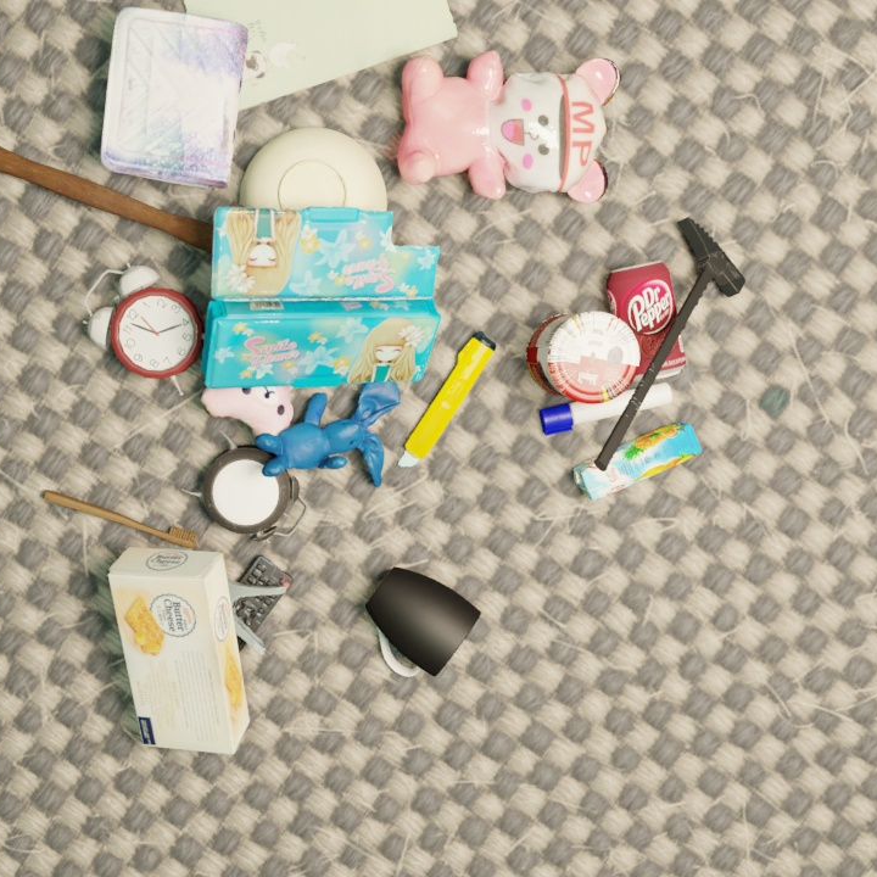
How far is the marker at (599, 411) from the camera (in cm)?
115.9
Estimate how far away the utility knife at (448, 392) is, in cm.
115.9
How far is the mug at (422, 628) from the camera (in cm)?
115.9
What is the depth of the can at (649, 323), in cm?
113.0
